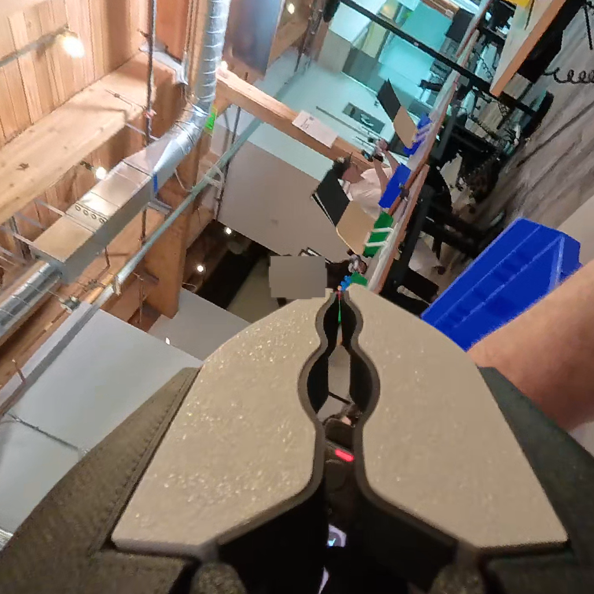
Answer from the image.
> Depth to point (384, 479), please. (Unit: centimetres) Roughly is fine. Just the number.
7
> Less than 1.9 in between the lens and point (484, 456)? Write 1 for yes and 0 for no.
0
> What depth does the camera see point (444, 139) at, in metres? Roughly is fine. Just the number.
3.43
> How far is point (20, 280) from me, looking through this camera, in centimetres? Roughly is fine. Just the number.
344
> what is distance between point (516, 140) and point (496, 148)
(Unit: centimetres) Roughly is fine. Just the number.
23
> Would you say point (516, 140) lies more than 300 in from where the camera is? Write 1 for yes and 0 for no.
0
